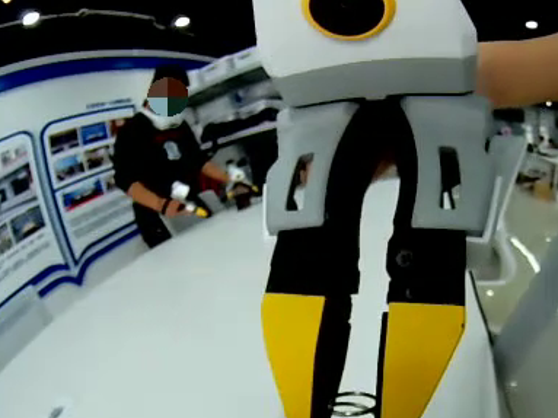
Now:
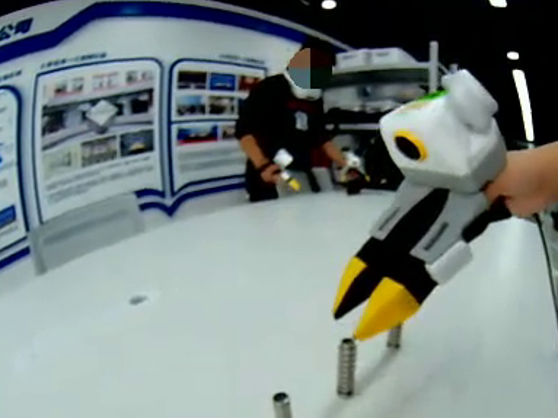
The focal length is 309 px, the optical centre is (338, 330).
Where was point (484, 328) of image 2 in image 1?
hidden
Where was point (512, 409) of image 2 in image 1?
out of view
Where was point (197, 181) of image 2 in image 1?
[94, 242]
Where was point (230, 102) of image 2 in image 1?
[107, 151]
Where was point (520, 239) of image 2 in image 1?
hidden
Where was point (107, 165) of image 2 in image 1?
[6, 256]
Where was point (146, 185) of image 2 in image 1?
[48, 263]
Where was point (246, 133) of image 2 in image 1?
[123, 182]
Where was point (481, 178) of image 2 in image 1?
moved
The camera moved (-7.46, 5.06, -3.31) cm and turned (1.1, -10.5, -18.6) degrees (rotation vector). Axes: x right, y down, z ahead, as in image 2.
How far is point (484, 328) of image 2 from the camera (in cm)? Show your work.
Match in image 1: hidden, so can't triangulate
Depth by eye: about 39.2 cm
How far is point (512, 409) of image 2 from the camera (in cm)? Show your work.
Match in image 1: out of view, so can't triangulate
Depth by eye: about 26.5 cm
